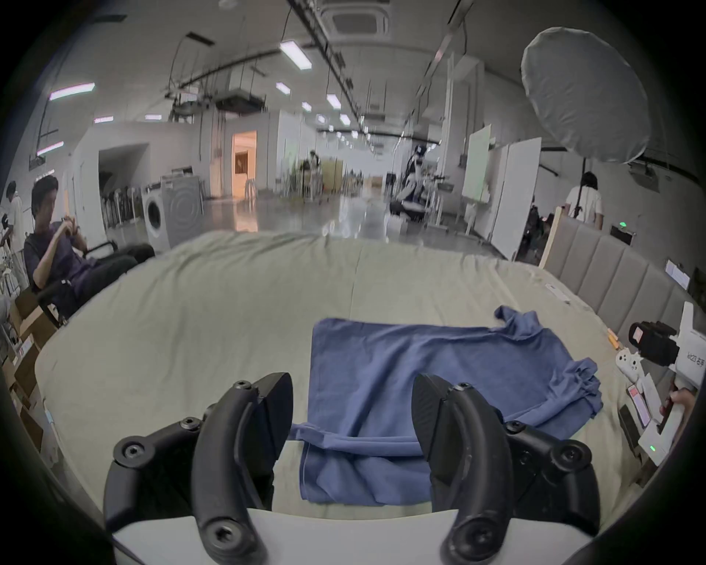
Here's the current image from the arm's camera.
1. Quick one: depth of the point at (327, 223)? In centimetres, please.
The camera is 335.3 cm from the point at (327, 223).
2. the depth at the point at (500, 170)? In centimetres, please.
Approximately 264.0 cm.
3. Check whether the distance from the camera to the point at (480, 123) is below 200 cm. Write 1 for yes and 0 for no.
0
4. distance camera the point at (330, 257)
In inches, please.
30.4 in from the camera.
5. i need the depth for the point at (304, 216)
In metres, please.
Maybe 3.802 m.
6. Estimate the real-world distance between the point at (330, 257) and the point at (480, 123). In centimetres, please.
648.1 cm or so.
